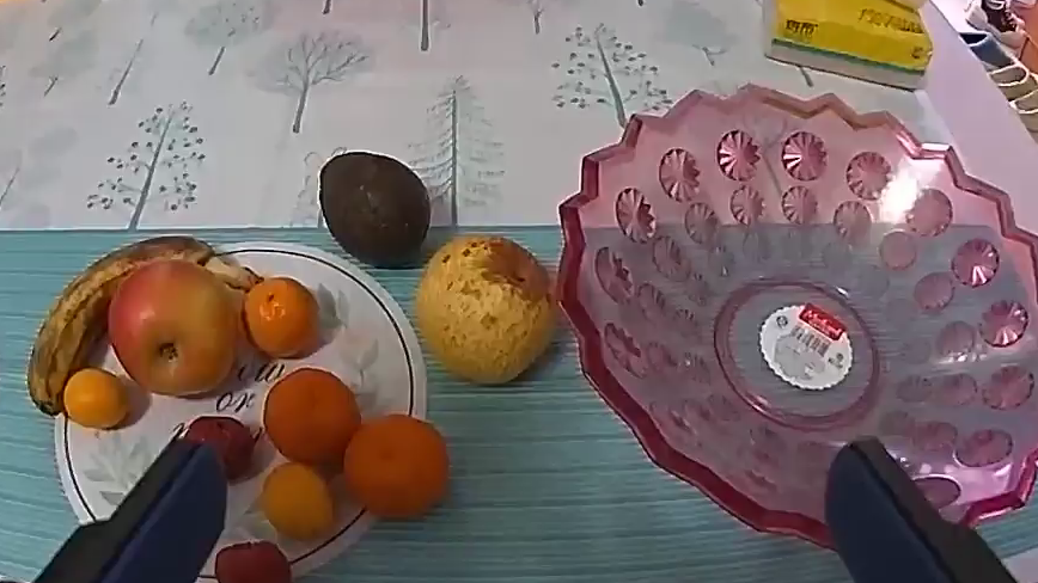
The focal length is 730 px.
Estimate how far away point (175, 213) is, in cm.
42.9
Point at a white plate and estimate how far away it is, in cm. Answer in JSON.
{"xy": [366, 347], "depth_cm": 37.0}
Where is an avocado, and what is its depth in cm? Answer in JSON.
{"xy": [373, 201], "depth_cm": 38.0}
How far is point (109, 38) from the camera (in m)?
0.56
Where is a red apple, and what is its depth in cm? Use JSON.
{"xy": [173, 314], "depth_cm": 31.5}
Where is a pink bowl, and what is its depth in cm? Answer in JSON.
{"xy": [785, 276], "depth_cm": 40.2}
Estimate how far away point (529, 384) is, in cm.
36.0
